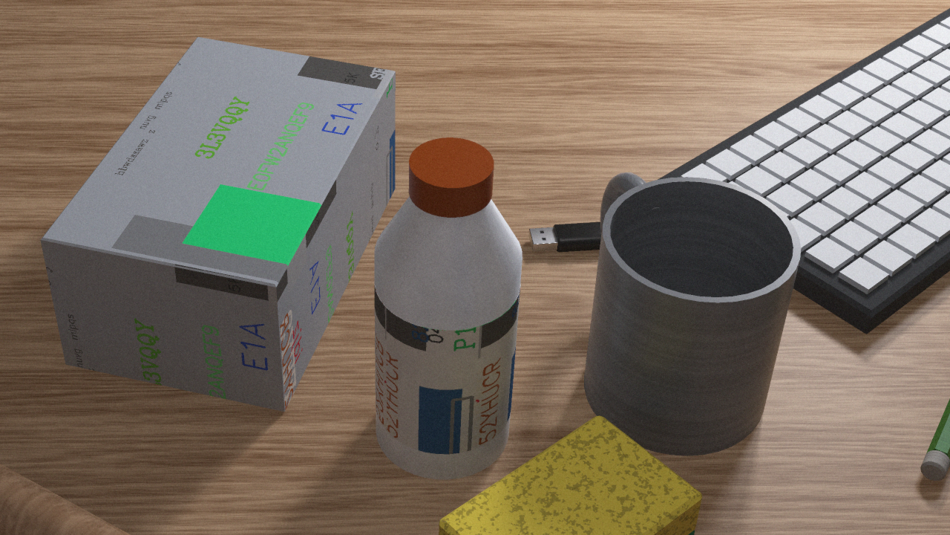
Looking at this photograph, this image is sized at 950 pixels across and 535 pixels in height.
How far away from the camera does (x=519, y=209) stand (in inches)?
28.02

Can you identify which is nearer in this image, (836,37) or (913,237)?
(913,237)

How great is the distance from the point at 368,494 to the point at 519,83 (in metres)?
0.304

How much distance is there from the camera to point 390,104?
0.676m

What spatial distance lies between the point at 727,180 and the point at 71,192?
0.322 m

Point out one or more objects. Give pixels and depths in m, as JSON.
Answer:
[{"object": "USB stick", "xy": [566, 237], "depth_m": 0.683}, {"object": "mug", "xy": [678, 341], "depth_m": 0.552}]

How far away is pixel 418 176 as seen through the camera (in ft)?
1.648

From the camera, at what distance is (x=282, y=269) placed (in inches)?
22.17

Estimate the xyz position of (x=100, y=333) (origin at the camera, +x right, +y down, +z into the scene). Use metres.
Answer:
(-0.155, 0.027, 0.598)

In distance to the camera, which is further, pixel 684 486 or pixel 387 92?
pixel 387 92

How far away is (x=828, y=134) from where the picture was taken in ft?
2.431

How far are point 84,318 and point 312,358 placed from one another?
0.098m

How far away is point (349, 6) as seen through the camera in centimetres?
85.3

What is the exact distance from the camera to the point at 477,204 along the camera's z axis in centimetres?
50.7

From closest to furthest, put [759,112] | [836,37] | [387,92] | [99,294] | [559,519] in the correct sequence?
[559,519], [99,294], [387,92], [759,112], [836,37]

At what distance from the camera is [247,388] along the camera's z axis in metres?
0.597

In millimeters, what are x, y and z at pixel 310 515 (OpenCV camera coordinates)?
(-64, 96, 560)

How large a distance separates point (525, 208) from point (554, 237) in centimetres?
3.3
